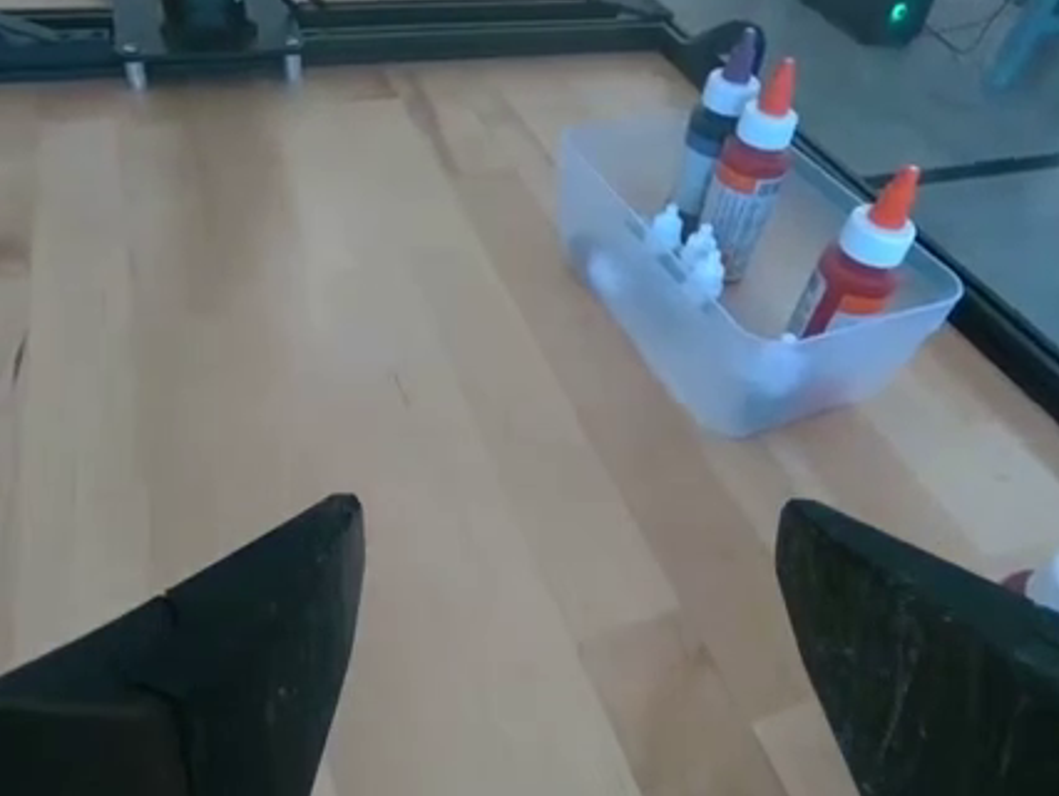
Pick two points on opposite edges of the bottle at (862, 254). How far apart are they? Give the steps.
Real span ≈ 3.0 cm
Endpoints: (838, 241), (899, 275)
Span in pixels = √((899 − 838)² + (275 − 241)²) = 70 px
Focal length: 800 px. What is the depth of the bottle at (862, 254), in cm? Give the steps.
Distance from the camera = focal length × real span ÷ span in pixels = 800 × 3.0 ÷ 70 = 34.3 cm
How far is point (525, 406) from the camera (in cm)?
37.7
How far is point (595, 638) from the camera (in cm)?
29.7
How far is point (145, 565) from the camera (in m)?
0.298
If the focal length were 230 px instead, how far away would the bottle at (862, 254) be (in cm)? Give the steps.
Distance from the camera = focal length × real span ÷ span in pixels = 230 × 3.0 ÷ 70 = 9.9 cm
